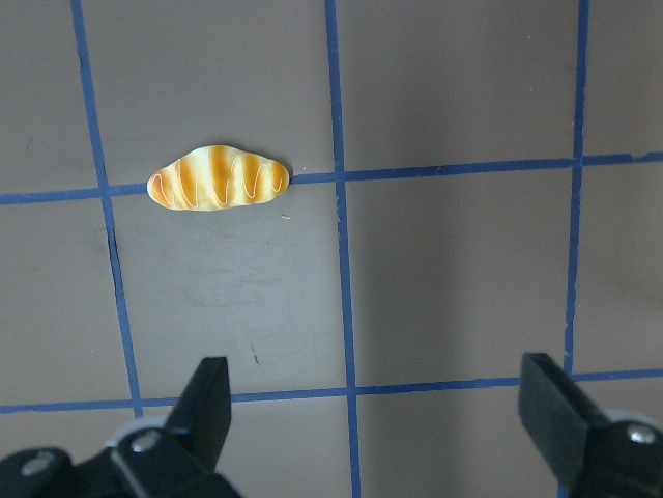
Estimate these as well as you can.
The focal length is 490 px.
So how far away from us is point column 511, row 19 in this picture in m? Roughly is fine. roughly 0.46 m
So how far away from us is point column 333, row 463 in this picture in m? Roughly is fine. roughly 0.56 m
So how far away from us is point column 289, row 325 in this picture in m? Roughly is fine. roughly 0.52 m
So how far away from us is point column 643, row 405 in this picture in m? Roughly is fine. roughly 0.54 m
